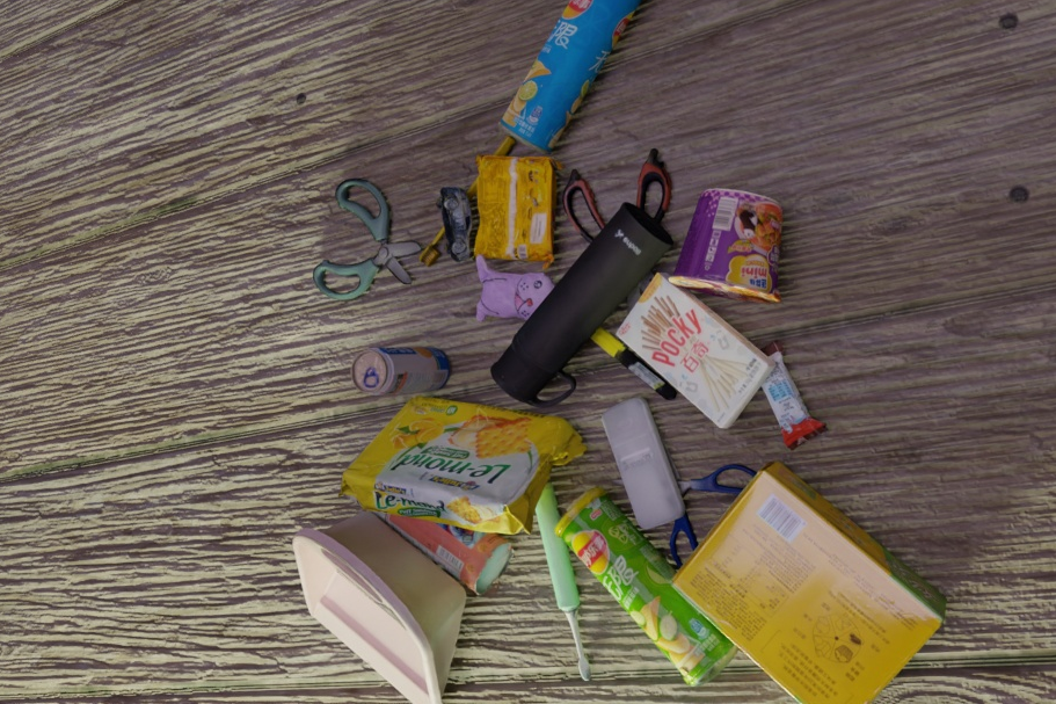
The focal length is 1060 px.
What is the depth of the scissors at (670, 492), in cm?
112.7
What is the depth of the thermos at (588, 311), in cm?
115.2
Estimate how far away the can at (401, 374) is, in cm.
123.5
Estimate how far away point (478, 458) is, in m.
1.153
